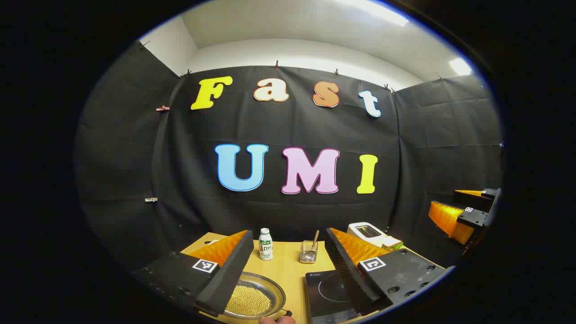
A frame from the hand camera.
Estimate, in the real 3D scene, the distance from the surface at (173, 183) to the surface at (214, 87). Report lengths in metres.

It's about 0.817m.

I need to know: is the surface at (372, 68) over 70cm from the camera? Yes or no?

Yes.

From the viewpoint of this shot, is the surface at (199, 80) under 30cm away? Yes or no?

No.

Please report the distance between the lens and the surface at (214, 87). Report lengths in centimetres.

Roughly 81.9cm from the viewpoint.

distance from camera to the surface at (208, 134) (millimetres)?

807mm or so.

